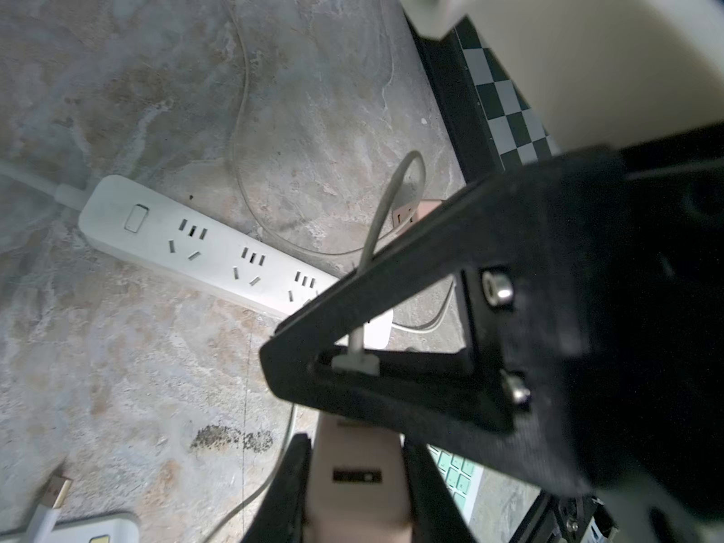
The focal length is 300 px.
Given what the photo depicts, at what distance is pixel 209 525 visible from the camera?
0.199m

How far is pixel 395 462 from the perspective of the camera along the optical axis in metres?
0.075

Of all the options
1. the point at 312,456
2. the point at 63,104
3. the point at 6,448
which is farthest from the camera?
the point at 63,104

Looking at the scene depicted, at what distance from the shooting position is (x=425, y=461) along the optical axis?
0.261 ft

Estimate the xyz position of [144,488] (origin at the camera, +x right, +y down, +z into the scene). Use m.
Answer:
(-0.137, 0.127, 0.184)

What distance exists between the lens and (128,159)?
20.2 centimetres

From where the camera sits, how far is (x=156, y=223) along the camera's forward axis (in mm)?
184

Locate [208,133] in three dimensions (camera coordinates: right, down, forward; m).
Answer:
(-0.118, -0.099, 0.231)

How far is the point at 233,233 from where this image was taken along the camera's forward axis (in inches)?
8.11

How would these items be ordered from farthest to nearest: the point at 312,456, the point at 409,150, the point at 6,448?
the point at 409,150, the point at 6,448, the point at 312,456

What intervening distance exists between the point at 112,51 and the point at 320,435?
0.274 metres

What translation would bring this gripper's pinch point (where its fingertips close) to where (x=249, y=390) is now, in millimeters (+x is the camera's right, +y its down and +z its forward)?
(-81, 31, 128)

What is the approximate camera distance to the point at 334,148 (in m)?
0.287

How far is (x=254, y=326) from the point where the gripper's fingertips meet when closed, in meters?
0.158

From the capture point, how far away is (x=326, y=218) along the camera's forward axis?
27.3 centimetres

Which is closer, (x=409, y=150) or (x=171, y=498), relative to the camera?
(x=171, y=498)

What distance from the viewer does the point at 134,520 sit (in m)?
0.178

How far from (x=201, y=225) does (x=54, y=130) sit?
102 mm

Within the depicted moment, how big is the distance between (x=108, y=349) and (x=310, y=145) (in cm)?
20.9

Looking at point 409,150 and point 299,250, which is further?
point 409,150

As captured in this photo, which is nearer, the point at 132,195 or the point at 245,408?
the point at 132,195

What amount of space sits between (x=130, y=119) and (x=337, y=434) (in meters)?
0.241

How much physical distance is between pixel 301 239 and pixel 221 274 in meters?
0.077

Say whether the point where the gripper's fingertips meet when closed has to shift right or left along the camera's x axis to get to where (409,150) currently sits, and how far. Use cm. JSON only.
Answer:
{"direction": "right", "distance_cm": 5.4}

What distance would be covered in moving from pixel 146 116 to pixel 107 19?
0.215 ft

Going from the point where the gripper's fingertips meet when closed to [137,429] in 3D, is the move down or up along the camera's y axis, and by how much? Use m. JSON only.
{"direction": "down", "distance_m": 0.041}

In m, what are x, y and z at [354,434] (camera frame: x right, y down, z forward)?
(-0.002, 0.041, 0.082)
